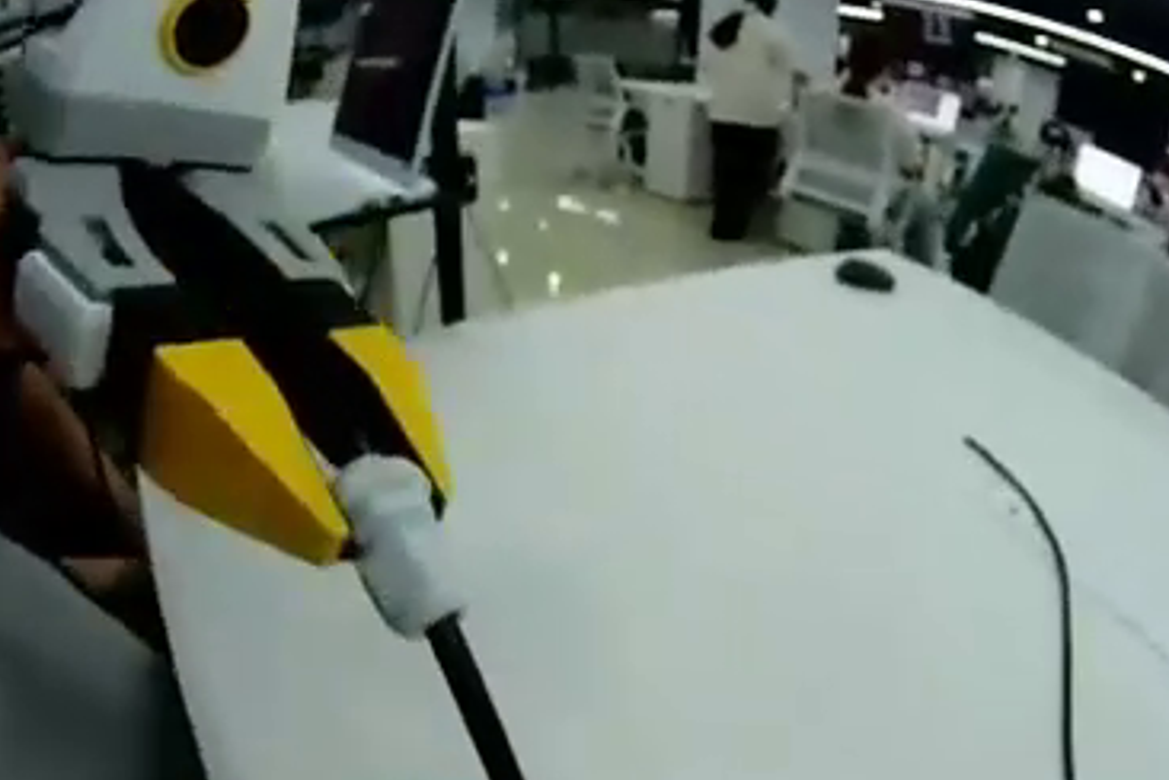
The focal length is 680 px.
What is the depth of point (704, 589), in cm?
40.4
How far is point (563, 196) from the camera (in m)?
3.977
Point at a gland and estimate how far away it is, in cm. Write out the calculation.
Location: (394, 554)
Opposite edges: (375, 457), (421, 633)
Size in pixels = sqrt((421 - 375)**2 + (633 - 457)**2) = 182 px
Actual size ~ 3.3 cm
Distance = focal length * actual size / size in pixels = 680 * 3.3 / 182 = 12.3 cm
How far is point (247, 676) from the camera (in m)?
0.347
